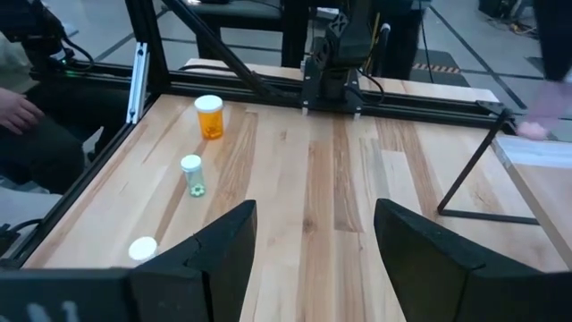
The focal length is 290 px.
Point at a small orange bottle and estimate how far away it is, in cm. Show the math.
Pixel: (209, 104)
Edge pixels: (208, 95), (208, 139)
Size in pixels = 139 − 95 = 44 px
Physical size ≈ 7.6 cm
Distance from the camera = focal length × physical size / size in pixels = 290 × 7.6 / 44 = 50.1 cm
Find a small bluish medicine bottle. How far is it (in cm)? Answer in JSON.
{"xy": [191, 166], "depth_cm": 38.3}
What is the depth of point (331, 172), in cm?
47.8
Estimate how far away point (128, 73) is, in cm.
63.5
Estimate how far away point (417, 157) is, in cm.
52.0
